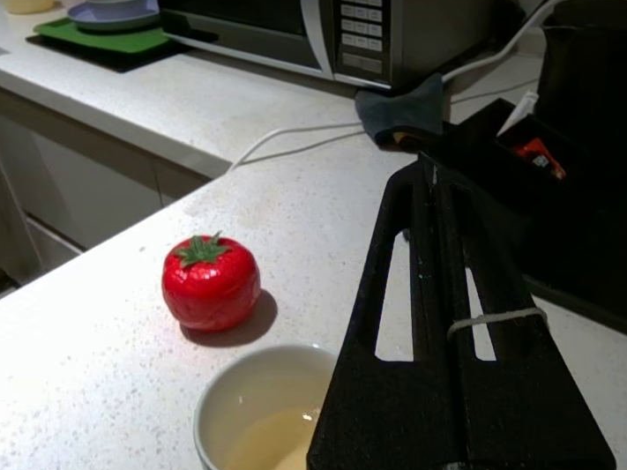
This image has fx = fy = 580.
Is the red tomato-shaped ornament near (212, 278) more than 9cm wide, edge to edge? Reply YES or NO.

NO

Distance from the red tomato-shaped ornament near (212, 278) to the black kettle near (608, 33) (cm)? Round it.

about 43cm

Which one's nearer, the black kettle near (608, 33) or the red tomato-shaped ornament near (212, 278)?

the red tomato-shaped ornament

